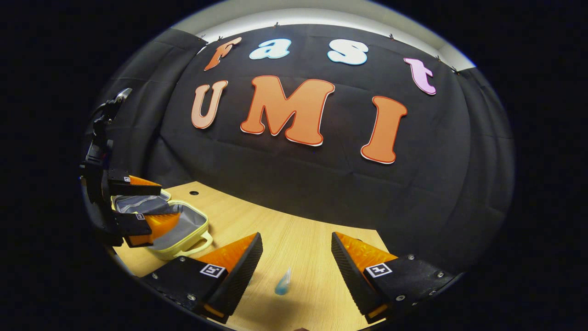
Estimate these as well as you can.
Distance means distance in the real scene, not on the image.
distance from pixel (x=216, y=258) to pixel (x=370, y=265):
4.6 inches
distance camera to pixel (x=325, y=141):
22.0 inches
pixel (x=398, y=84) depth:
17.2 inches
